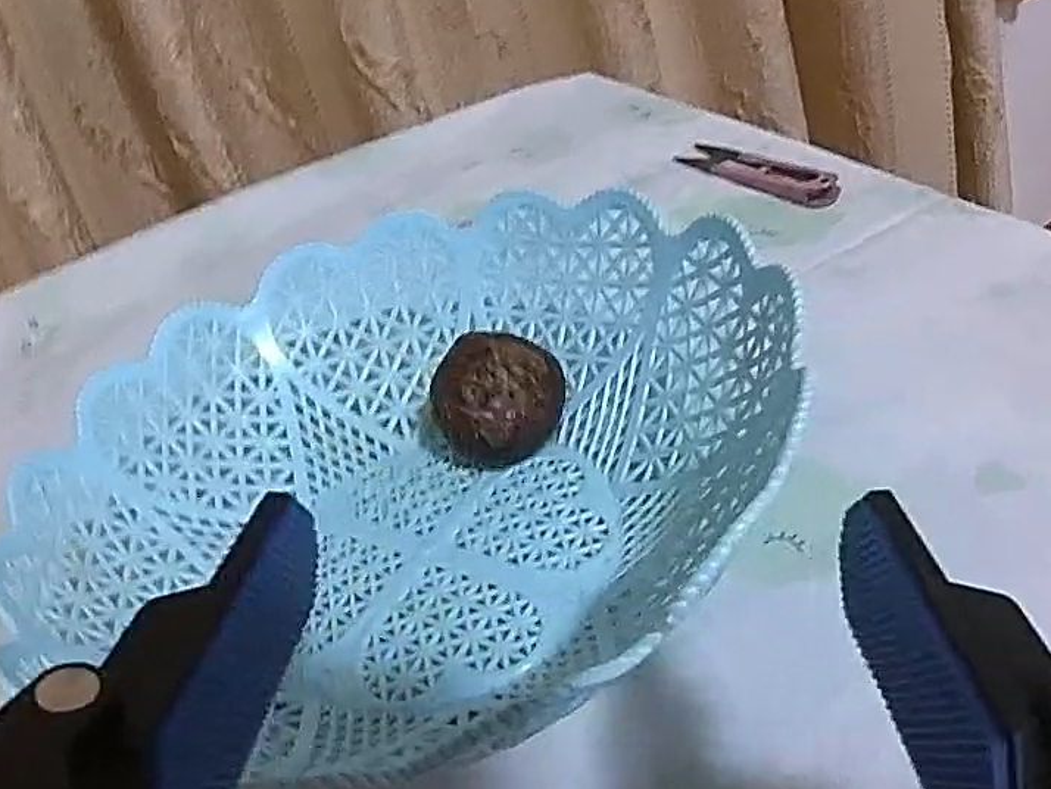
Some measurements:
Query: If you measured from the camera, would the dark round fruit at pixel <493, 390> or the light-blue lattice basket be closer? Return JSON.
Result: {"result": "light-blue lattice basket"}
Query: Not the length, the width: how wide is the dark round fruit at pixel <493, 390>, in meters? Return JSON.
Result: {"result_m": 0.039}
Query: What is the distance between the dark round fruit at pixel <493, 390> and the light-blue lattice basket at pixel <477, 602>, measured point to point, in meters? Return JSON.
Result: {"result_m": 0.065}
